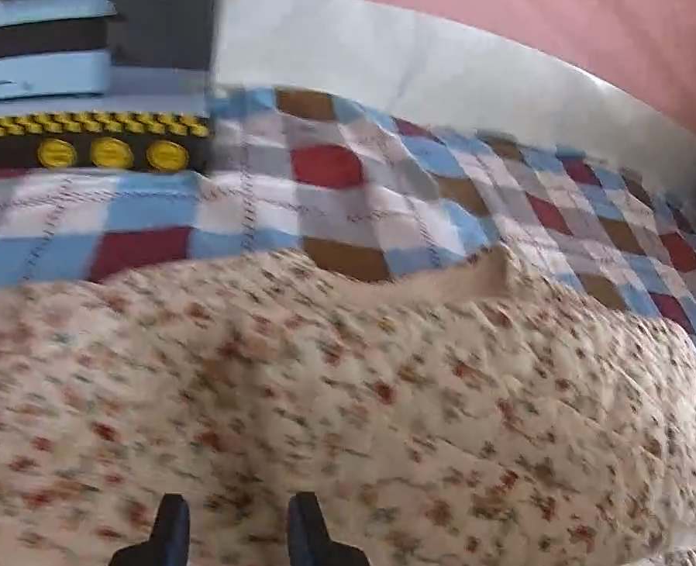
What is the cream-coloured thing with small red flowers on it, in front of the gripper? A piece of floral fabric
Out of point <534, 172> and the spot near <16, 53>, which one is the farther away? point <534, 172>
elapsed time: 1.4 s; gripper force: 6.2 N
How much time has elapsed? 1.4 s
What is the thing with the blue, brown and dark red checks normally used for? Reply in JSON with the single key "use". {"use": "covering a bed or other surface"}
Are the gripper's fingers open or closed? Open
